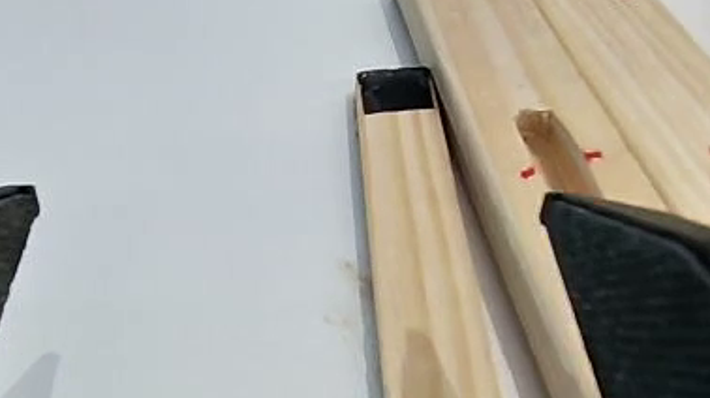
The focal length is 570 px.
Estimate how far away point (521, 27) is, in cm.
19.0
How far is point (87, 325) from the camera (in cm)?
15.5
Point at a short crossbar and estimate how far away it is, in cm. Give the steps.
Pixel: (434, 323)
Opposite edges: (376, 335), (487, 318)
Span in the image = √((487 - 376)² + (335 - 318)²) = 112 px
True span ≈ 2.7 cm
Depth = focal length × true span / span in the image = 570 × 2.7 / 112 = 13.7 cm
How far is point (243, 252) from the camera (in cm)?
16.3
